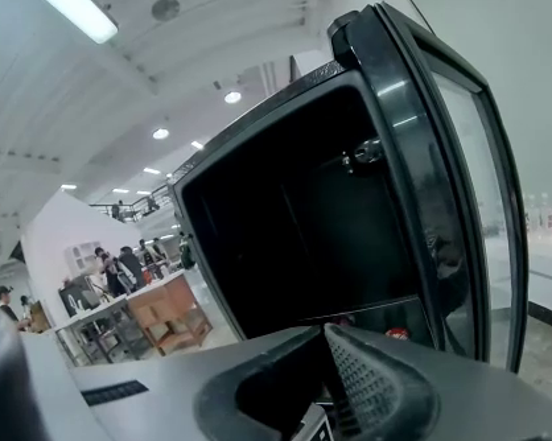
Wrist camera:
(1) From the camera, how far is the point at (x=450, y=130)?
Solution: 107 millimeters
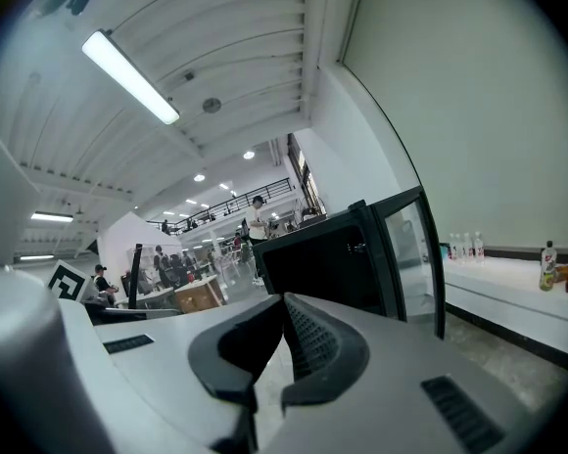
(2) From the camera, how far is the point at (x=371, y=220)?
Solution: 320 millimeters
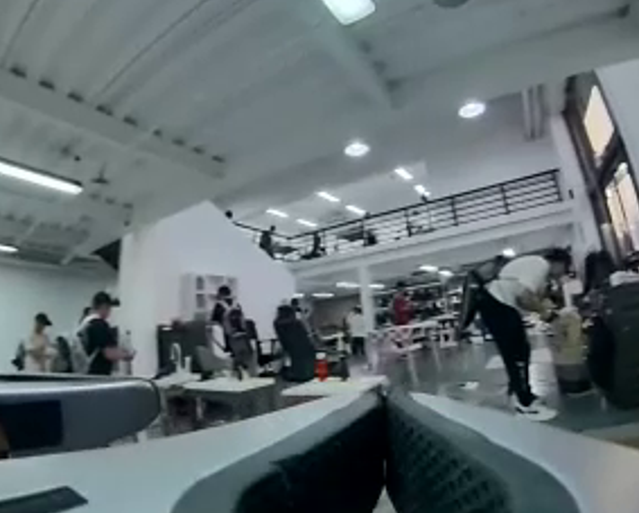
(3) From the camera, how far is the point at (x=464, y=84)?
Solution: 2340 millimeters
